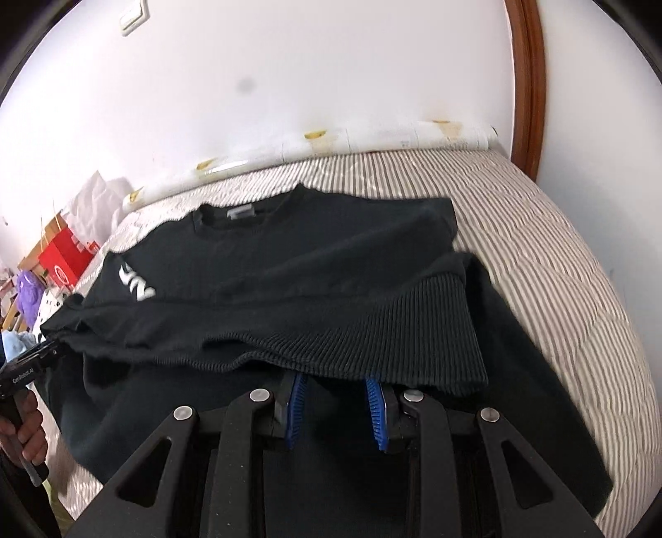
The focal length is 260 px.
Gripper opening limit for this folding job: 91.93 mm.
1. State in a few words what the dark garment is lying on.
A striped bed-like surface
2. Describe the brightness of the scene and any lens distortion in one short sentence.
The scene is brightly lit, and the wide-angle lens bends straight edges into curves.
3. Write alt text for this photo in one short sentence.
A gripper's black jaws with blue pads reach toward a black sweater spread on a striped surface.
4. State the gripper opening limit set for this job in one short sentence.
The gripper opening limit is 91.93 mm.
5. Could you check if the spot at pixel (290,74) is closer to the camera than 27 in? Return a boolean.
True
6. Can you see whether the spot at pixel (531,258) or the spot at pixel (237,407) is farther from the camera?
It would be the spot at pixel (531,258).
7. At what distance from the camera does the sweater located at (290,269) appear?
7.9 in from the camera.
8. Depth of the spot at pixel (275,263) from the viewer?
It's about 9.0 in away.
